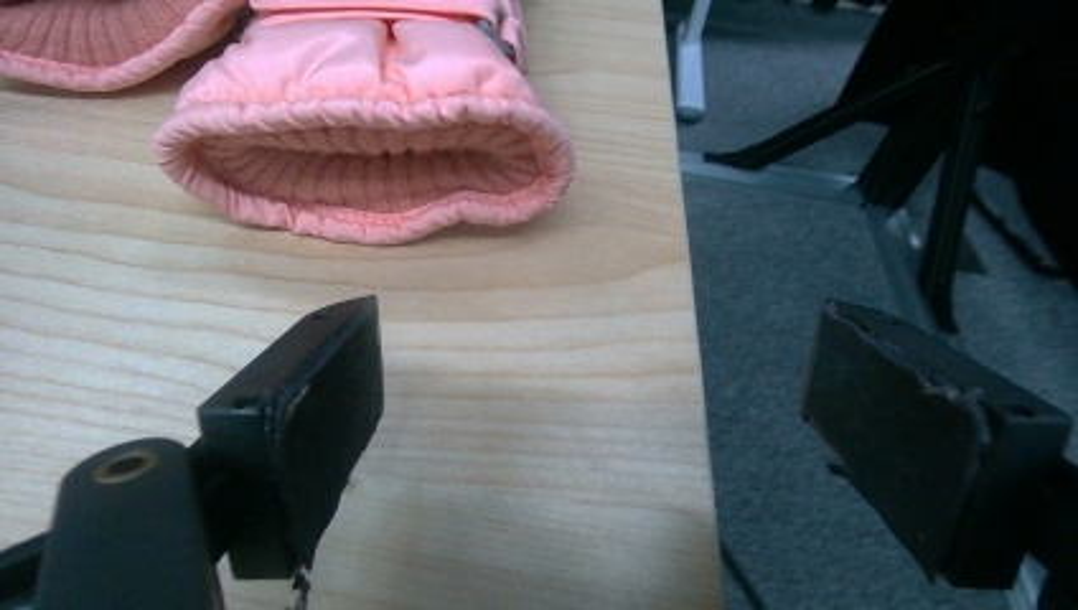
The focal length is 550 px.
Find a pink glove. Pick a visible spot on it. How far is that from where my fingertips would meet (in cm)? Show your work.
Where the fingertips would meet: pixel (581, 336), depth ≈ 11.2 cm
Pink glove: pixel (362, 130), depth ≈ 13.0 cm
Ahead = object depth - fingertip depth = 13.0 - 11.2 = 1.8 cm
Right of the fingertips ≈ -5.0 cm
Down from the fingertips ≈ -4.7 cm
Distance = √(ahead² + right² + down²) = √(1.8² + (-5.0)² + (-4.7)²) = 7.1 cm
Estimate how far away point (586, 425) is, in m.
0.128
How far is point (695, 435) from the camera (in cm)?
12.9
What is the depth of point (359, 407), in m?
0.086
